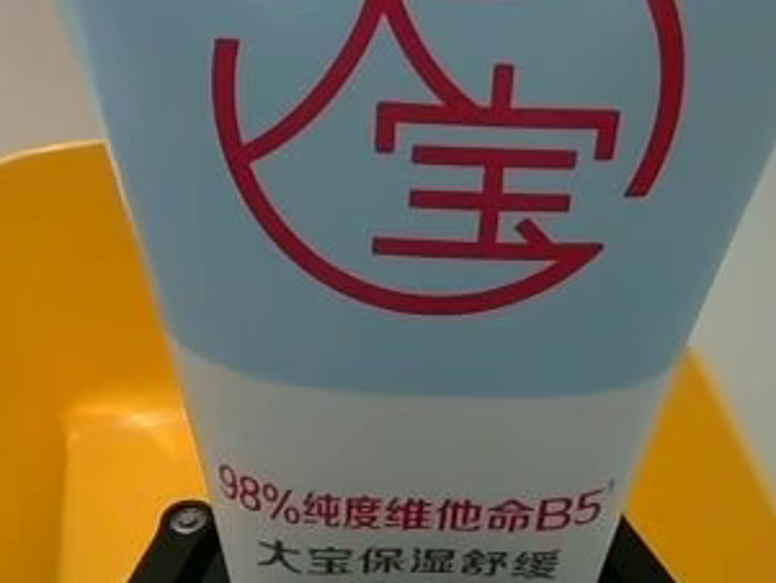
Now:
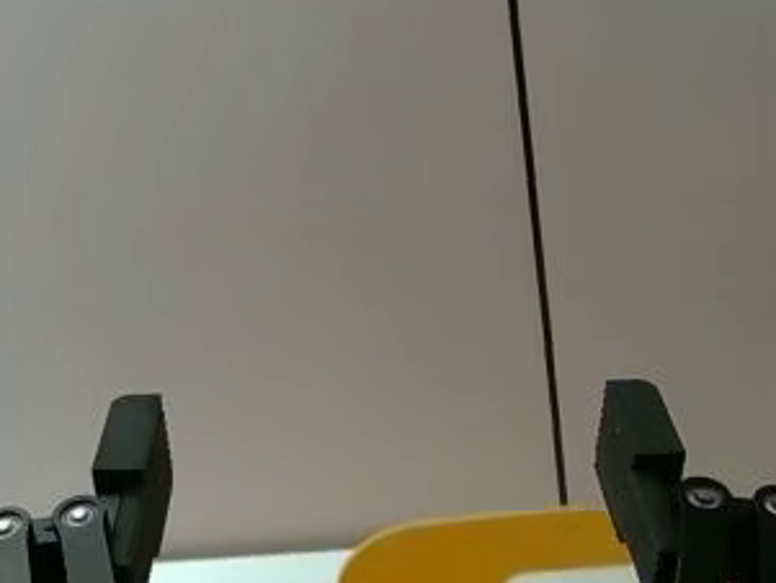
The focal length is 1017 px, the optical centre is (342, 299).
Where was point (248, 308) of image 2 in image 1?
out of view
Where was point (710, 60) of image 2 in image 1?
out of view
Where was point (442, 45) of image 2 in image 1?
out of view
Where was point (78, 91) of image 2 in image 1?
out of view
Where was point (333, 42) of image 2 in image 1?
out of view
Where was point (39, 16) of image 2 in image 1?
out of view
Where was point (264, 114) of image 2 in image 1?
out of view
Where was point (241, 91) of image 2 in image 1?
out of view
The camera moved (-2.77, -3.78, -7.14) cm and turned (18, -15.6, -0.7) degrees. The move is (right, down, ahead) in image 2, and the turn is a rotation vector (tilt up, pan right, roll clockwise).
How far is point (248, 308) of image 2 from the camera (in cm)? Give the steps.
Same point in image 1: out of view, so can't triangulate
Estimated depth ≈ 46.7 cm
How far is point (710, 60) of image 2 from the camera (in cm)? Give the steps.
Same point in image 1: out of view, so can't triangulate
Estimated depth ≈ 39.3 cm
